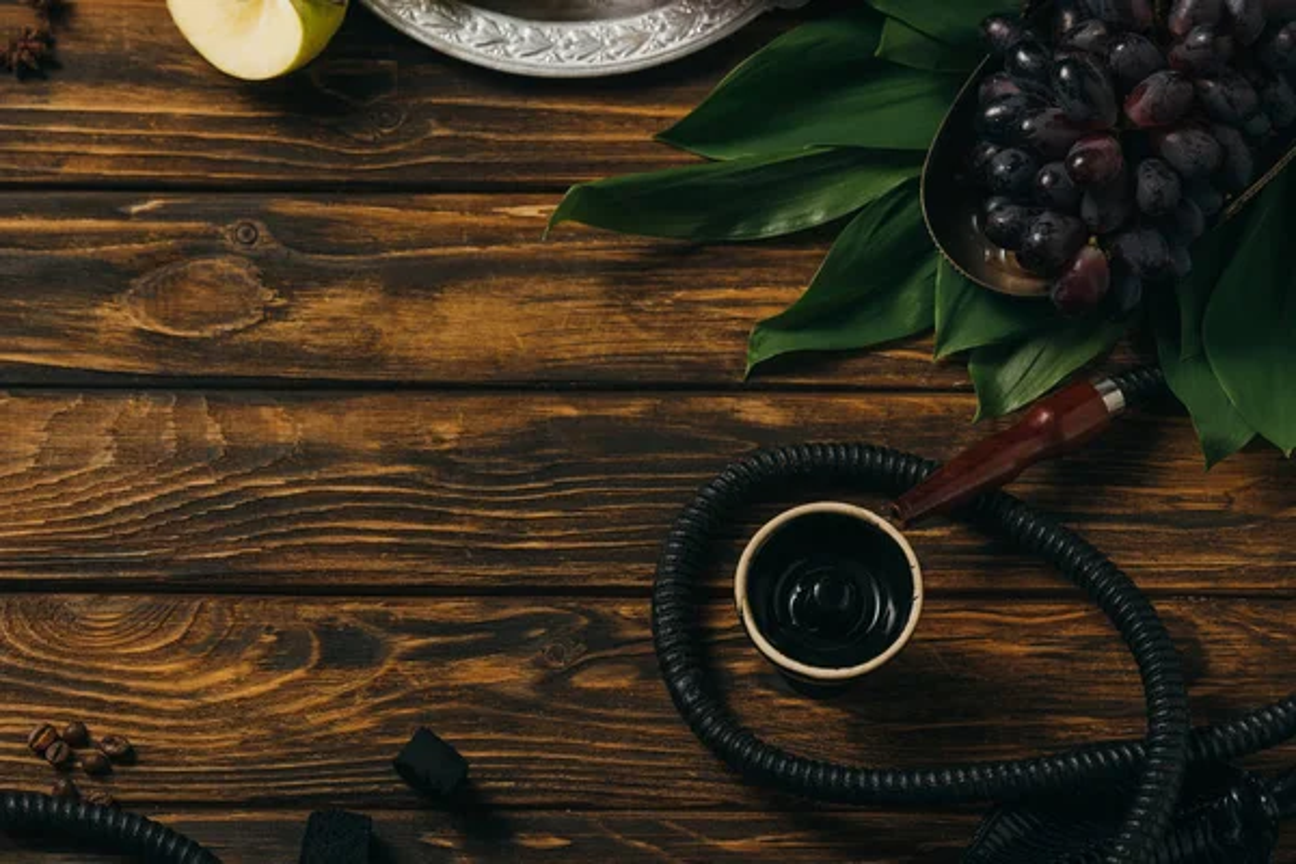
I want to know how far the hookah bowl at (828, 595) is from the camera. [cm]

roughly 105cm

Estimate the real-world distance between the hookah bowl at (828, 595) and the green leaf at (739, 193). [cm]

roughly 18cm

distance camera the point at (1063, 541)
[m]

roughly 1.08m

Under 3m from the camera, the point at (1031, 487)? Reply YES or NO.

YES

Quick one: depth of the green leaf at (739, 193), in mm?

roughly 1126mm

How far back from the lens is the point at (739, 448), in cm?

roughly 112cm

